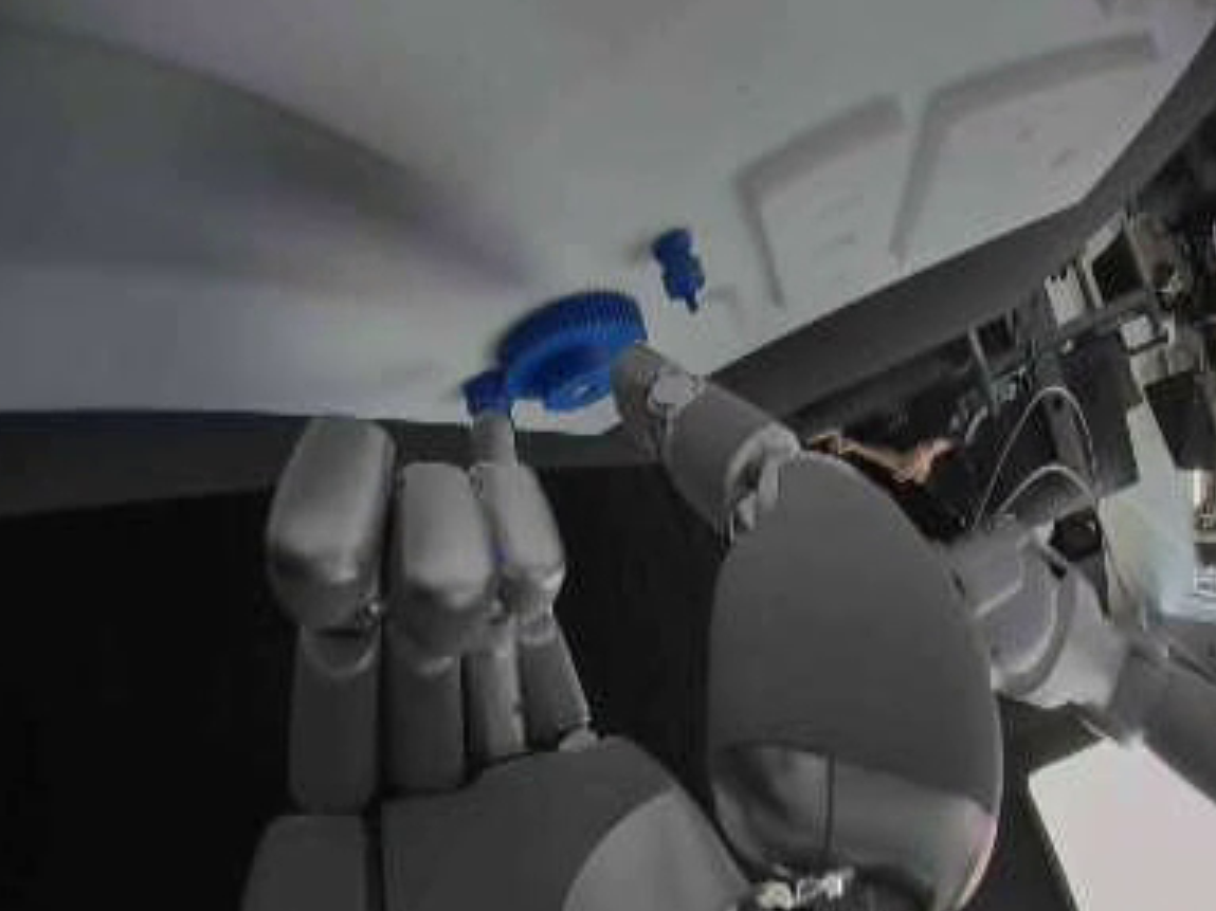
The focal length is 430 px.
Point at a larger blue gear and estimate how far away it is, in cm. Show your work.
Position in the image: (560, 357)
Endpoints: (502, 376), (643, 329)
Apparent size = sqrt((643 - 502)^2 + (376 - 329)^2) = 149 px
True size: about 5.6 cm
Depth = focal length * true size / apparent size = 430 * 5.6 / 149 = 16.2 cm
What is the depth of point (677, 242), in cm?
12.9
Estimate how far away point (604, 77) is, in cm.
7.1
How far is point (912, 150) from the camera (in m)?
0.102
